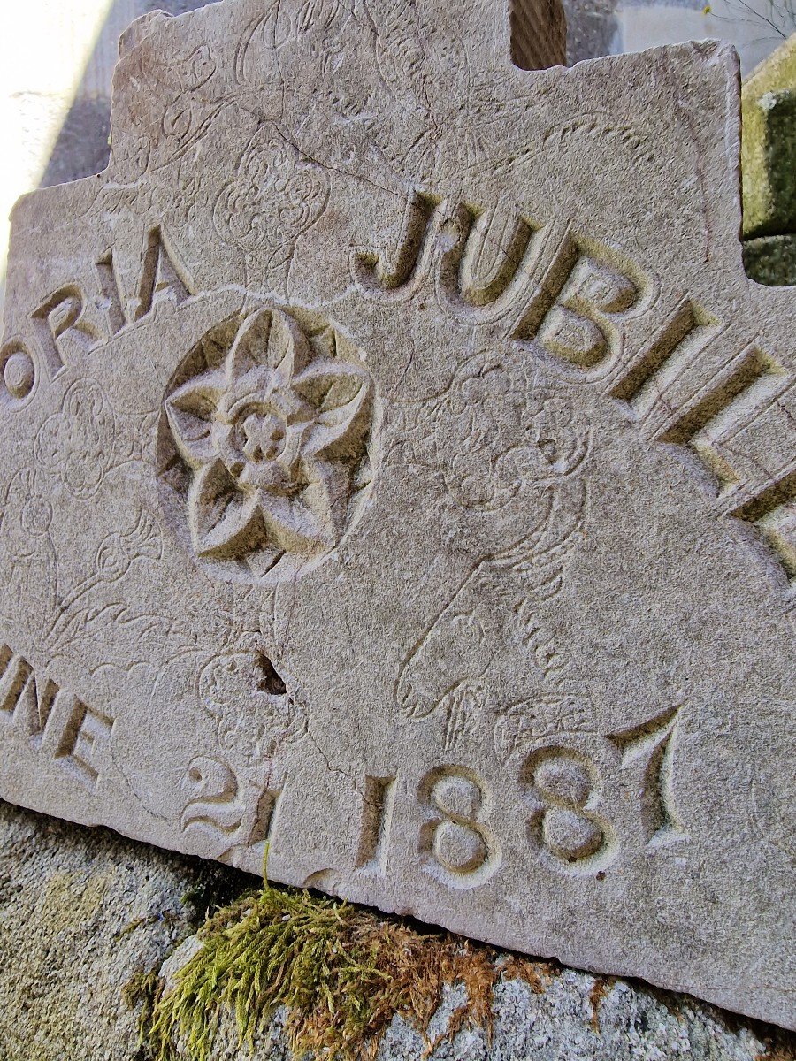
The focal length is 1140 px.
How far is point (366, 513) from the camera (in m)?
0.577
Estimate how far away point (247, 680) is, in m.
0.608
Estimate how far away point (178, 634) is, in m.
0.630
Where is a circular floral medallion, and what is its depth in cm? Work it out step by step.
Position in the image: (267, 444)
Edges: (248, 579), (287, 312)
Apparent size = √((287 - 248)² + (579 - 312)²) = 270 px
True size ≈ 14.5 cm
Distance = focal length · true size / apparent size = 1140 · 14.5 / 270 = 61.2 cm
